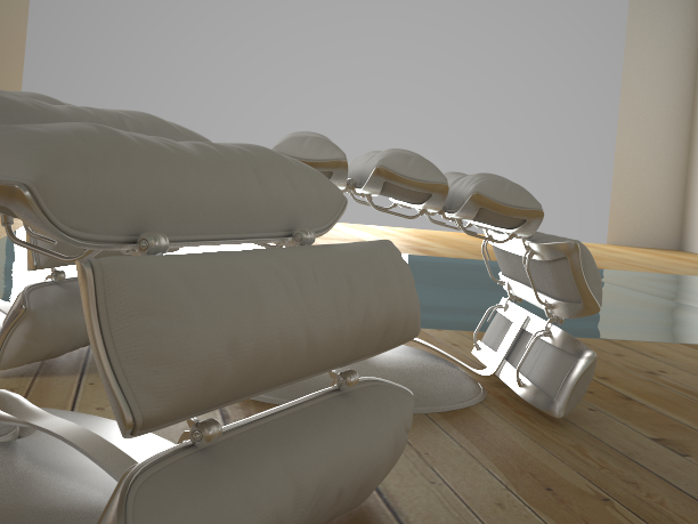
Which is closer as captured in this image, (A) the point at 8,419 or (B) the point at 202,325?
(B) the point at 202,325

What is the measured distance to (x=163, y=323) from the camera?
71 centimetres

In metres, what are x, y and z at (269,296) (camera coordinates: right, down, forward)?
(-0.06, 0.03, 0.82)

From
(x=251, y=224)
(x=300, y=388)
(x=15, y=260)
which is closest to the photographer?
(x=251, y=224)

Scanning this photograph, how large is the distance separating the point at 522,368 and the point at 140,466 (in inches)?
44.3

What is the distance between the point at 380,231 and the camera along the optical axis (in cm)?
700

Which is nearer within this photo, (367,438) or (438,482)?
(367,438)

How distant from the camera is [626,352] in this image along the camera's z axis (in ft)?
8.20

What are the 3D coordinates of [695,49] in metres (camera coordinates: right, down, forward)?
(2.83, -1.73, 8.09)

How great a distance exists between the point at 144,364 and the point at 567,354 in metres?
1.09

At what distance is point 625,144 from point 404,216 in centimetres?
677

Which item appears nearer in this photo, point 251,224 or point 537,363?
point 251,224

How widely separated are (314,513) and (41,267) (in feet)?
2.70

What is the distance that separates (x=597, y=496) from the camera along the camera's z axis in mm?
1290

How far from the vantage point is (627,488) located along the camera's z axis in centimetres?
134

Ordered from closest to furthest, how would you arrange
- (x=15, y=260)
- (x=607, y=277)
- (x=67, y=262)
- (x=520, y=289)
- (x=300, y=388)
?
1. (x=67, y=262)
2. (x=300, y=388)
3. (x=520, y=289)
4. (x=15, y=260)
5. (x=607, y=277)

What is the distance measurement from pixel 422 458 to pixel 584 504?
236mm

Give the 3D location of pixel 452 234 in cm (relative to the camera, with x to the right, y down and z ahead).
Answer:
(76, -20, 742)

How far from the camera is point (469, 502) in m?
1.22

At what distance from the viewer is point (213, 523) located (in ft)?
2.56

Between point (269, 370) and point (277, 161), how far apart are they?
0.33 m

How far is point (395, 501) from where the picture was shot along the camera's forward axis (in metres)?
1.20

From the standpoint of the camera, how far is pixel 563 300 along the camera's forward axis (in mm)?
1683
